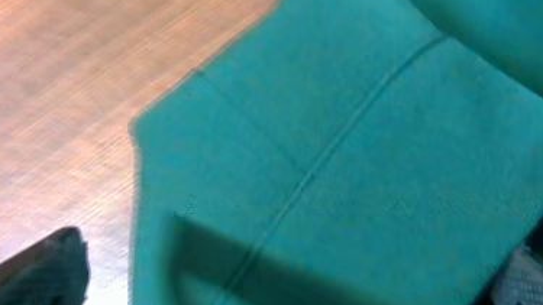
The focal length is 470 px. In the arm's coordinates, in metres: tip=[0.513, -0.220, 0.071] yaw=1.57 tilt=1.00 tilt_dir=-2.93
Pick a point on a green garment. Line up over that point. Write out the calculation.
Green garment: pixel (510, 25)
Where the gripper would land: (356, 288)
Offset right in the picture: about 0.061 m
Offset up in the picture: about 0.072 m
Picture right, in the arm's axes = (cos(yaw), sin(yaw)) = (cos(1.57), sin(1.57)) = (0.001, 1.000)
Picture up, in the arm's axes = (-sin(yaw), cos(yaw)) = (-1.000, 0.001)
Move = offset right * picture right + offset up * picture up = 0.061 * (0.001, 1.000) + 0.072 * (-1.000, 0.001) = (-0.072, 0.061) m
New position = tip + move = (0.513, -0.220) + (-0.072, 0.061) = (0.441, -0.159) m
Length of the move = sqrt((-0.072)^2 + 0.061^2) = 0.094 m
Lined up to begin with (within 0.02 m)? 0.094 >= 0.02, so no
